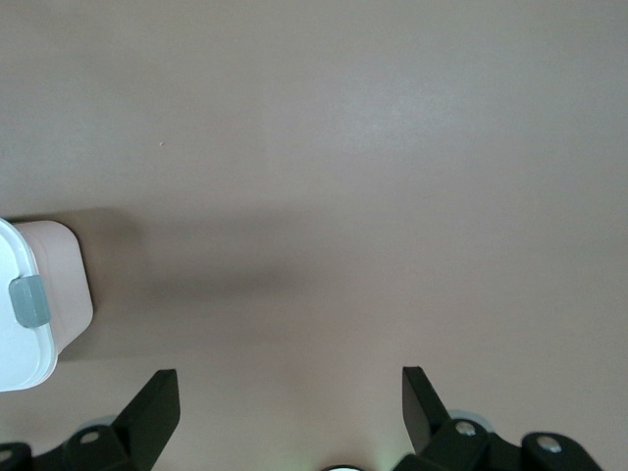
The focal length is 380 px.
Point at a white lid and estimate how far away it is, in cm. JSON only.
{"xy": [26, 347], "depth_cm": 48.7}
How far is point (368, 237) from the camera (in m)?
0.60
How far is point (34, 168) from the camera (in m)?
0.59
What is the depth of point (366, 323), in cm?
63.1
